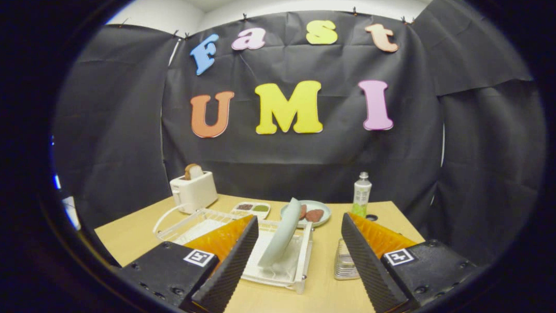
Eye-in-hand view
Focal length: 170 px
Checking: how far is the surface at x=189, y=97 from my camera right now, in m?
Somewhere near 0.960 m.

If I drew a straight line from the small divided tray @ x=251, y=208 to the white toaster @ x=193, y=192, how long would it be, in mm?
They're about 269 mm apart.

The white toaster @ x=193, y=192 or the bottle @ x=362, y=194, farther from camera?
The white toaster is deeper.

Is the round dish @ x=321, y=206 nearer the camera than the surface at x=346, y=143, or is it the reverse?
The closer one is the round dish @ x=321, y=206.

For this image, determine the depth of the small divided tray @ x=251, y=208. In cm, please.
Close to 70.8 cm.

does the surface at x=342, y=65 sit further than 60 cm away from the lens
Yes

